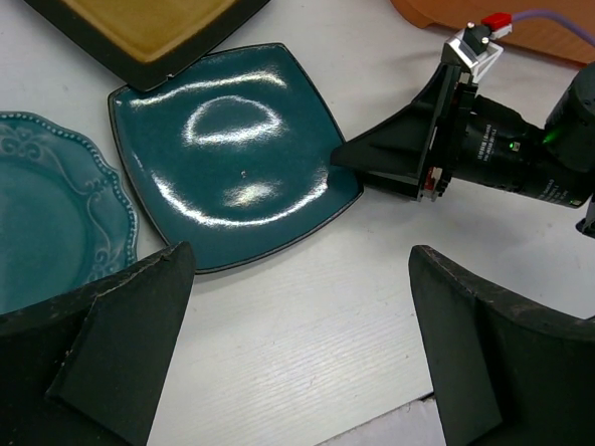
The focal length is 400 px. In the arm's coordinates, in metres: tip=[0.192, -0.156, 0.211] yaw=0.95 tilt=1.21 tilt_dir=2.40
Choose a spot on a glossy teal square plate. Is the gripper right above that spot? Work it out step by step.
Glossy teal square plate: at (232, 156)
Spot straight below the gripper: (236, 295)
Offset right in the picture ≈ -0.014 m
Offset up in the picture ≈ 0.116 m
Picture right, in the arm's axes = (cos(yaw), sin(yaw)) = (cos(0.95), sin(0.95)) = (0.582, 0.813)
Picture up, in the arm's axes = (-sin(yaw), cos(yaw)) = (-0.813, 0.582)
Move = offset right × picture right + offset up × picture up = -0.014 × (0.582, 0.813) + 0.116 × (-0.813, 0.582) = (-0.102, 0.056) m
New position = tip + move = (0.192, -0.156) + (-0.102, 0.056) = (0.090, -0.100) m
Length of the move = √((-0.102)² + 0.056²) = 0.116 m
Lined up (within 0.02 m)? 0.116 ≥ 0.02, so no
